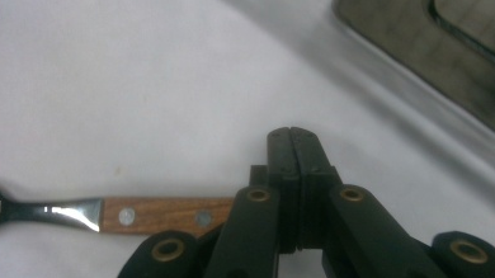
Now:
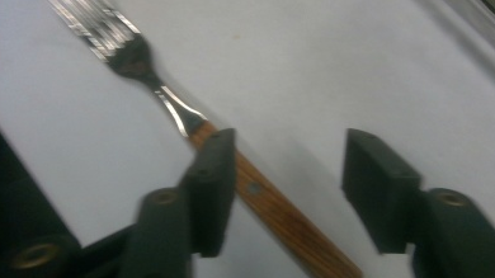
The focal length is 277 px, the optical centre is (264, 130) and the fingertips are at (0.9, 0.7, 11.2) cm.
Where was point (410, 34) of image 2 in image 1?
[340, 130]
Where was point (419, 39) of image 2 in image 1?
[351, 134]
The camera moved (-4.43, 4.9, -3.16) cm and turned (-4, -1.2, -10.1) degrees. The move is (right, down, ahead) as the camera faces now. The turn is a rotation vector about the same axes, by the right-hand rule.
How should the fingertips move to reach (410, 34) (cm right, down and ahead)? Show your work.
Match in image 1: (340, 130)
Lens distortion: small
Corrected for the turn = (340, 130) rotated by (4, 1.2, 10.1) degrees = (347, 125)
Parallax in y = 125 − 34 = 91 px
Pixels from centre = 125 − 130 = -5 px
Depth = (focal length × move down − pixels from centre × move ahead) ÷ parallax = (277 × 4.9 − (-5) × (-3.16)) ÷ 91 = (1357.3 − 15.8) ÷ 91 = 1341.5 ÷ 91 = 14.7 cm
Right of the camera = (x − centre x) × depth ÷ focal length = (410 − 264) × 14.7 ÷ 277 = 7.7 cm
Down from the camera = (y − centre y) × depth ÷ focal length = (34 − 130) × 14.7 ÷ 277 = -5.1 cm
Offset = (right, down, depth) − fingertips = (7.7, -5.1, 14.7) − (0.9, 0.7, 11.2) = (6.8, -5.8, 3.5) cm
Between the fingers? no
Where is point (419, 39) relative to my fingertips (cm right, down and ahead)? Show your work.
Match in image 1: (351, 134)
Lens distortion: small
Corrected for the turn = (351, 134) rotated by (4, 1.2, 10.1) degrees = (357, 131)
Parallax in y = 131 − 39 = 92 px
Pixels from centre = 131 − 130 = 1 px
Depth = (focal length × move down − pixels from centre × move ahead) ÷ parallax = (277 × 4.9 − 1 × (-3.16)) ÷ 92 = (1357.3 − (-3.16)) ÷ 92 = 1360.46 ÷ 92 = 14.8 cm
Right of the camera = (x − centre x) × depth ÷ focal length = (419 − 264) × 14.8 ÷ 277 = 8.3 cm
Down from the camera = (y − centre y) × depth ÷ focal length = (39 − 130) × 14.8 ÷ 277 = -4.9 cm
Offset = (right, down, depth) − fingertips = (8.3, -4.9, 14.8) − (0.9, 0.7, 11.2) = (7.4, -5.6, 3.6) cm
Between the fingers? no
